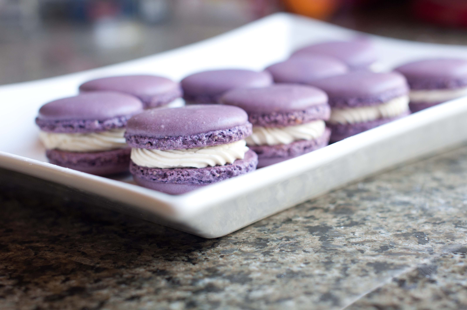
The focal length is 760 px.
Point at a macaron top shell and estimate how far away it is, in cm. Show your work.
Position in the image: (186, 120)
Edge pixels: (126, 126), (247, 115)
Apparent size = sqrt((247 - 126)^2 + (126 - 115)^2) = 121 px
True size: about 4.4 cm
Distance = focal length * true size / apparent size = 760 * 4.4 / 121 = 27.6 cm
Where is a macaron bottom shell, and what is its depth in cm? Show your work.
Position in the image: (190, 175)
Edge pixels: (135, 181), (256, 166)
Apparent size = sqrt((256 - 135)^2 + (181 - 166)^2) = 122 px
True size: about 4.4 cm
Distance = focal length * true size / apparent size = 760 * 4.4 / 122 = 27.4 cm
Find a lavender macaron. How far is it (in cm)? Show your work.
Position in the image: (188, 146)
Edge pixels: (131, 153), (250, 133)
Apparent size = sqrt((250 - 131)^2 + (153 - 133)^2) = 121 px
True size: about 4.3 cm
Distance = focal length * true size / apparent size = 760 * 4.3 / 121 = 27.0 cm
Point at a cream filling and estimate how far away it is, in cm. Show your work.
Position in the image: (190, 156)
Edge pixels: (131, 159), (248, 149)
Apparent size = sqrt((248 - 131)^2 + (159 - 149)^2) = 117 px
True size: about 4.2 cm
Distance = focal length * true size / apparent size = 760 * 4.2 / 117 = 27.3 cm
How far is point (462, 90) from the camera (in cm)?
35.9
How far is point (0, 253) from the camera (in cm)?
24.9
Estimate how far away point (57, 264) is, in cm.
24.0
